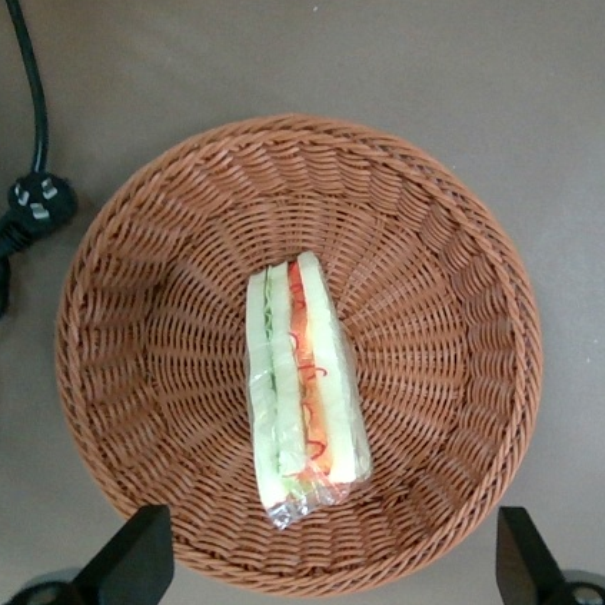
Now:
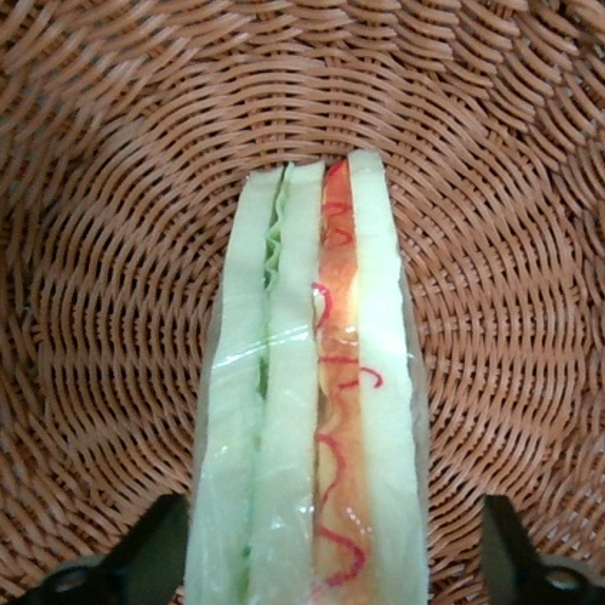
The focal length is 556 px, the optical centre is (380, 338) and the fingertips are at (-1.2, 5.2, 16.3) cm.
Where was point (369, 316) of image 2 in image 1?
[317, 343]
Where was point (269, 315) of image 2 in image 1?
[271, 352]
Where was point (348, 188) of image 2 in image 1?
[300, 276]
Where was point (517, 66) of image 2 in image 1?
[377, 188]
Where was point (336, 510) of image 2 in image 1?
[313, 432]
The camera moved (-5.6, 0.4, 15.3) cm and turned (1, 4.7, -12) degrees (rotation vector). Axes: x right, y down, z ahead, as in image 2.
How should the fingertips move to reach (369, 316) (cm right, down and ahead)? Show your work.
In image 1: (317, 343)
Lens distortion: small
Corrected for the turn = (317, 343) rotated by (-1, -4.7, 12) degrees = (270, 335)
Shift in x = 270 − 369 = -99 px
Pixels from centre = 270 − 380 = -110 px
Depth = (focal length × move right − pixels from centre × move ahead) ÷ shift = (556 × (-5.6) − (-110) × 15.3) ÷ (-99) = (-3113.6 − (-1683)) ÷ (-99) = -1430.6 ÷ (-99) = 14.5 cm
Right of the camera = (x − centre x) × depth ÷ focal length = (369 − 380) × 14.5 ÷ 556 = -0.3 cm
Down from the camera = (y − centre y) × depth ÷ focal length = (316 − 338) × 14.5 ÷ 556 = -0.6 cm
Offset = (right, down, depth) − fingertips = (-0.3, -0.6, 14.5) − (-1.2, 5.2, 16.3) = (0.9, -5.8, -1.8) cm
If I closed now, would that point be between the fingertips? no
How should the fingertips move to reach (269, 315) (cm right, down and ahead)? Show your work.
In image 1: (271, 352)
Lens distortion: small
Corrected for the turn = (271, 352) rotated by (-1, -4.7, 12) degrees = (221, 334)
Shift in x = 221 − 269 = -48 px
Pixels from centre = 221 − 380 = -159 px
Depth = (focal length × move right − pixels from centre × move ahead) ÷ shift = (556 × (-5.6) − (-159) × 15.3) ÷ (-48) = (-3113.6 − (-2432.7)) ÷ (-48) = -680.9 ÷ (-48) = 14.2 cm
Right of the camera = (x − centre x) × depth ÷ focal length = (269 − 380) × 14.2 ÷ 556 = -2.8 cm
Down from the camera = (y − centre y) × depth ÷ focal length = (315 − 338) × 14.2 ÷ 556 = -0.6 cm
Offset = (right, down, depth) − fingertips = (-2.8, -0.6, 14.2) − (-1.2, 5.2, 16.3) = (-1.6, -5.8, -2.1) cm
If I closed now, would that point be between the fingertips? no
